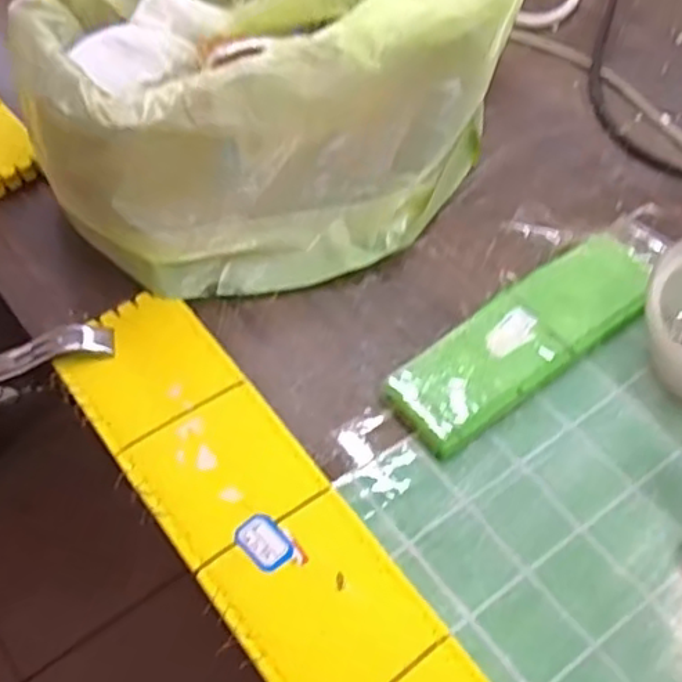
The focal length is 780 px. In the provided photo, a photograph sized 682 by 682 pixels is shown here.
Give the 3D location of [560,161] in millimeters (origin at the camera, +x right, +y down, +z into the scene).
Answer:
(152, -120, 546)

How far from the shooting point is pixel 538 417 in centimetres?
42.5

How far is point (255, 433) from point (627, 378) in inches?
8.35

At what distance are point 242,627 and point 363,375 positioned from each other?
0.524 feet

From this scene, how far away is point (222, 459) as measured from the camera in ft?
1.324

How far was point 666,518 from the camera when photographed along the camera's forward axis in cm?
39.0

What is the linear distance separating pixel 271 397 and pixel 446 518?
0.390 feet

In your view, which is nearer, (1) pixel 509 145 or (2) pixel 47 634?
(1) pixel 509 145

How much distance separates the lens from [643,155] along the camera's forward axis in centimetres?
54.3

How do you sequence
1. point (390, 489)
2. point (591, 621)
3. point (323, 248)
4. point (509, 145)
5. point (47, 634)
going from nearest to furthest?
point (591, 621) < point (390, 489) < point (323, 248) < point (509, 145) < point (47, 634)

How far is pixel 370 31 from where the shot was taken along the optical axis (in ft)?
1.479

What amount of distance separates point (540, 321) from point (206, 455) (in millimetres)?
203

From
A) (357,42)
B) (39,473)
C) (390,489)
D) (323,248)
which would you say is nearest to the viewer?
(390,489)

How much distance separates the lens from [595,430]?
1.375 ft

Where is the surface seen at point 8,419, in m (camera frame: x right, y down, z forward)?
(-0.488, 0.123, 1.169)

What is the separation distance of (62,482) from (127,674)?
0.936 feet

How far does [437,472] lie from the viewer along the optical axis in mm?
409

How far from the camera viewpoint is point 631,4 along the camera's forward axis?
2.101 ft

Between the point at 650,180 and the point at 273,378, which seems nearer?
the point at 273,378

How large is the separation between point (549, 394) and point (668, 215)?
0.560 ft

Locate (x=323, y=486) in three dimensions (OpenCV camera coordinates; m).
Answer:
(-0.009, 0.076, 0.395)

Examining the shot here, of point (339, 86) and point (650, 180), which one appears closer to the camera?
point (339, 86)

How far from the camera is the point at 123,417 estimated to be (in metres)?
0.423
